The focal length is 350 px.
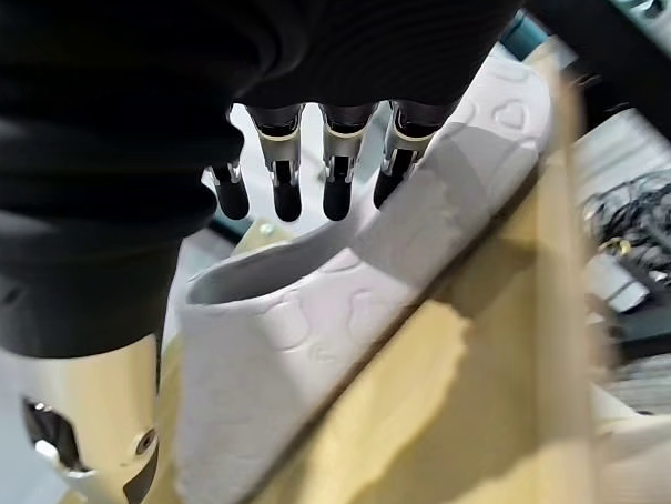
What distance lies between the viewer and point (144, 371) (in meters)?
0.068

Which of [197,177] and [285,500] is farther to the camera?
[285,500]

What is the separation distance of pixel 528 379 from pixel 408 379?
0.131 feet

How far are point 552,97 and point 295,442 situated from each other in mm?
161

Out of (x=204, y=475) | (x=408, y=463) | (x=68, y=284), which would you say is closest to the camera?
(x=68, y=284)

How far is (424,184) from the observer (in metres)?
0.128

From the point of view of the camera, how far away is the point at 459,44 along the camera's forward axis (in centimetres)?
7.0

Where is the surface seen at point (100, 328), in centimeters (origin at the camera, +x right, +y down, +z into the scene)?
(-4.0, 1.3, 5.8)

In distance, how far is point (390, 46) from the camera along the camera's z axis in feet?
0.220

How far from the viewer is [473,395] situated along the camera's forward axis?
93 mm

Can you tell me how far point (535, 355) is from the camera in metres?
0.084

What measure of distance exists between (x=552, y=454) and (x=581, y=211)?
66 mm

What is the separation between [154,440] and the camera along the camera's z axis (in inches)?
3.10

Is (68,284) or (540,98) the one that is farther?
(540,98)

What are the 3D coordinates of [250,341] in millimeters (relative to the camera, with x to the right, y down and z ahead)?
(-31, 33, 124)

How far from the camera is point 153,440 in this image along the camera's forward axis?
0.259ft

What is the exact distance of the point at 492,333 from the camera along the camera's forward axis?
9.9 centimetres

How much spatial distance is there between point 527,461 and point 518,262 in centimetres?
5.4

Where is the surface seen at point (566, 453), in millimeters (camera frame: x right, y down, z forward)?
(44, 39, 67)

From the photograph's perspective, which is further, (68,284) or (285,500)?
(285,500)

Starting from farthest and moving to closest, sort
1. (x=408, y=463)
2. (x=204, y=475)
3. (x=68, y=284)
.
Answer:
(x=204, y=475), (x=408, y=463), (x=68, y=284)

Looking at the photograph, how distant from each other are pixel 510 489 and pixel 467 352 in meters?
0.036

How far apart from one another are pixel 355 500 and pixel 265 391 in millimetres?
47
